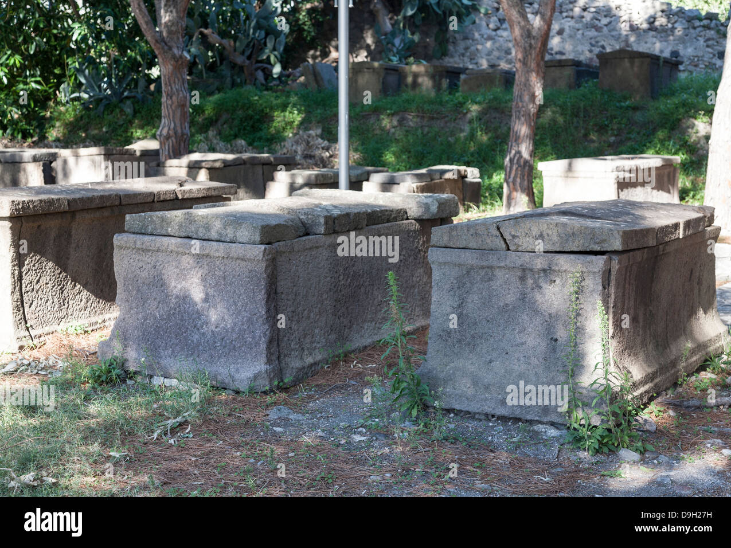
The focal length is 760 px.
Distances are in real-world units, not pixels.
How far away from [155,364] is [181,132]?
6309 millimetres

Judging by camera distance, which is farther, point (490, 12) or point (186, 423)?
point (490, 12)

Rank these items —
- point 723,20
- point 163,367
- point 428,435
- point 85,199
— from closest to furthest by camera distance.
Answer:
point 428,435 → point 163,367 → point 85,199 → point 723,20

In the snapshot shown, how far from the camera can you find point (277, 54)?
17.0m

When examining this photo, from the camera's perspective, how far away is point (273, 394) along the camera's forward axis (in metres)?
3.94

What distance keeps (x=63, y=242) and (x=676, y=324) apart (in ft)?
12.5

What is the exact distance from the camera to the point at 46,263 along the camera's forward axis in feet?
16.1

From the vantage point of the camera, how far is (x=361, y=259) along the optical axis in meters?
4.53

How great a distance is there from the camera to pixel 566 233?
332 centimetres

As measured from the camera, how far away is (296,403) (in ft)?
12.7

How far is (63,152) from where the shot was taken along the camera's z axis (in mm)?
10084

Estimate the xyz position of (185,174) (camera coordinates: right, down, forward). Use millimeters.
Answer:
(-2153, -1190, 9046)

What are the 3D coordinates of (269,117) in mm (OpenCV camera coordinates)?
(-1931, -3162, 15249)

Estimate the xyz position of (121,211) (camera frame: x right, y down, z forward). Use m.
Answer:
(-1.73, -0.44, 5.38)

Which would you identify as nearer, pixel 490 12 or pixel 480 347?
pixel 480 347

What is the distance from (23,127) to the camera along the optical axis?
53.4 feet

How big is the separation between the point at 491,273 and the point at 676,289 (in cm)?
114

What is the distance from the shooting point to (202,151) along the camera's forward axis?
14698 mm

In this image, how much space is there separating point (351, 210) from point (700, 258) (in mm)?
1997

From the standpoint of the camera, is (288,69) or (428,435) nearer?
(428,435)

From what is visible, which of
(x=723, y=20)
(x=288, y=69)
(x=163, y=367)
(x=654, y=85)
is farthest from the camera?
(x=288, y=69)

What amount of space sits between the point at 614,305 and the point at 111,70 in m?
15.0
